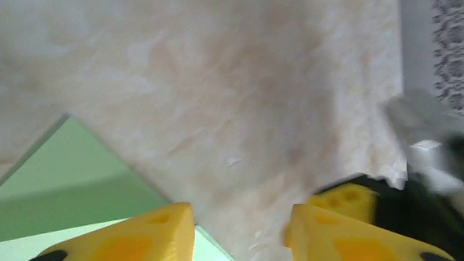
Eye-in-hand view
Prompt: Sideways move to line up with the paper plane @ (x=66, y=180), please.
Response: 8.3 cm left

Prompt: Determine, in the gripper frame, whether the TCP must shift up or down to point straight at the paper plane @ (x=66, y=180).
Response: down

